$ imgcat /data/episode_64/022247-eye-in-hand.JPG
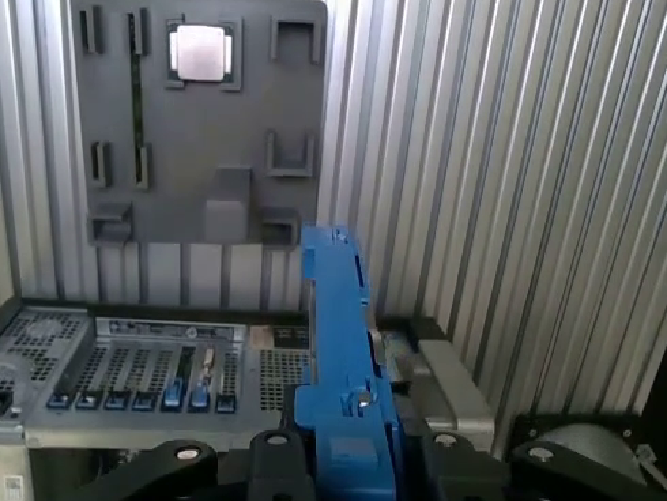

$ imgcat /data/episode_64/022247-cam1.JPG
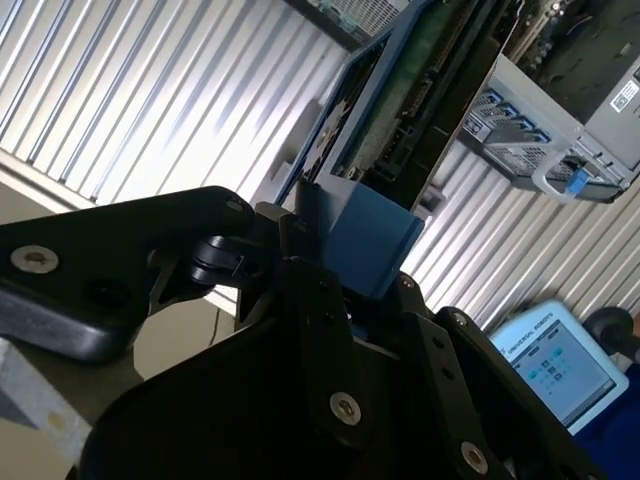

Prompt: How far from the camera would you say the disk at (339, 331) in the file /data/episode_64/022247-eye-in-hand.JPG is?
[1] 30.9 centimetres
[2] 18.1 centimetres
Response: 2

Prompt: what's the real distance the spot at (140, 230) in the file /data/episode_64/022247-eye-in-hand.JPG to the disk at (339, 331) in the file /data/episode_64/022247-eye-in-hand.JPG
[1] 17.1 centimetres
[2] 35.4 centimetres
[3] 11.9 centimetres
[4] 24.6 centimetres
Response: 2

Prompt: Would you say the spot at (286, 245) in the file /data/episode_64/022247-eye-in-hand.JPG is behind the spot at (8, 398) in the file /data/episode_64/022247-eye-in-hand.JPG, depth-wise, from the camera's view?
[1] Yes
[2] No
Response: 1

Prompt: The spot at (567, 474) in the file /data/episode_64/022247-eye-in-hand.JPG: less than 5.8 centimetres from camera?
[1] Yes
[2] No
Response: 2

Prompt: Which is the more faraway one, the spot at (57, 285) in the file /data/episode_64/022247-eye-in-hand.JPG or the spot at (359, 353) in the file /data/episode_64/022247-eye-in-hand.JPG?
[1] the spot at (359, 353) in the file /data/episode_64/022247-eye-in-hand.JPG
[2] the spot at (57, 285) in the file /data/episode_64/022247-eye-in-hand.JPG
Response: 2

